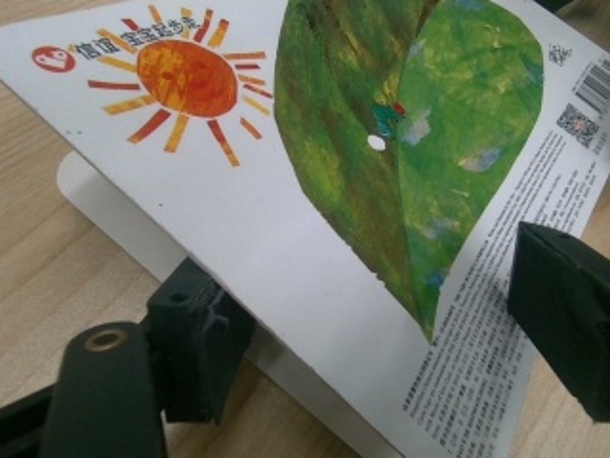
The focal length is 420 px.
Operator: From where the camera is, is point (x=119, y=268) the more distant one compared to point (x=384, y=378)?
Robot: Yes.
Operator: Roughly how far is point (x=119, y=268) from point (x=589, y=401) in the actual scene? Give it in centimetres. Roughly is fine. Don't use digits.
Robot: Eleven centimetres.
Operator: Tell me which of point (x=589, y=401) and point (x=283, y=84) is more distant from the lens.
Robot: Point (x=283, y=84).
Operator: camera to point (x=376, y=109) distance pls
Give it in centimetres. Roughly is fine. Don't use digits.
Robot: Twelve centimetres.
